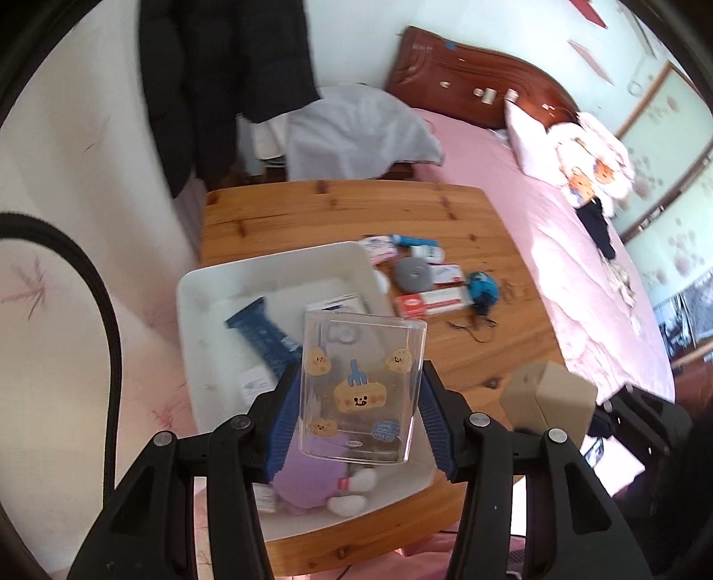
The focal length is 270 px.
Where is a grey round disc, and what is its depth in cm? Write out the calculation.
Pixel: (413, 273)
Endpoints: (393, 277), (432, 272)
Span in pixels = sqrt((432 - 393)**2 + (277 - 272)**2) = 39 px
Actual span ~ 6.3 cm
Depth = focal length * actual span / span in pixels = 270 * 6.3 / 39 = 43.6 cm
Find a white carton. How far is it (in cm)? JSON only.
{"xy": [341, 304], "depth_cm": 36.6}
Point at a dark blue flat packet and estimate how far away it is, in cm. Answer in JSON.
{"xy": [263, 333], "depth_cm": 32.9}
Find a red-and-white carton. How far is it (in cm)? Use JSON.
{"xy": [435, 304], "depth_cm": 41.1}
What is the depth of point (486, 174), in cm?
88.6
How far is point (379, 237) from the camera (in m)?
0.440
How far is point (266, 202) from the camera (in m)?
0.460
